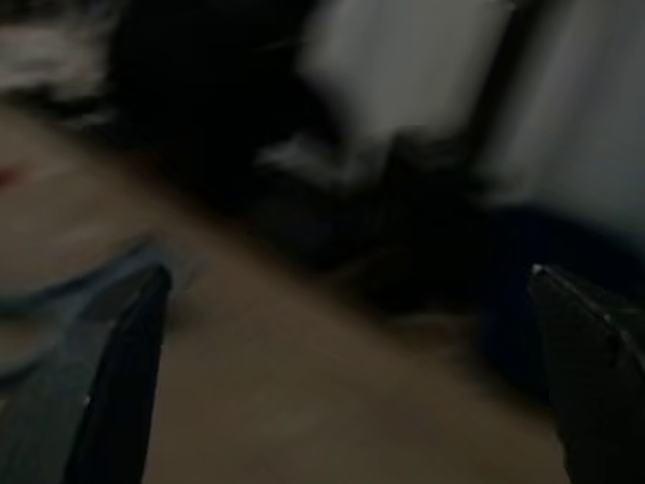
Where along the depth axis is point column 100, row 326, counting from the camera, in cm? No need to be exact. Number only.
8
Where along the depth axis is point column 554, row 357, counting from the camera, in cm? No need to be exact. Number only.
10
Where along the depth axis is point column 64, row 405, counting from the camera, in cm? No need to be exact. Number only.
7
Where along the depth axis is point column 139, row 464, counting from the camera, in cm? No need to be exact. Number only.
9
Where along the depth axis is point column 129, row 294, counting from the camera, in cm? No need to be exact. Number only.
9
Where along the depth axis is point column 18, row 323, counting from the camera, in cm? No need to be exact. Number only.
36
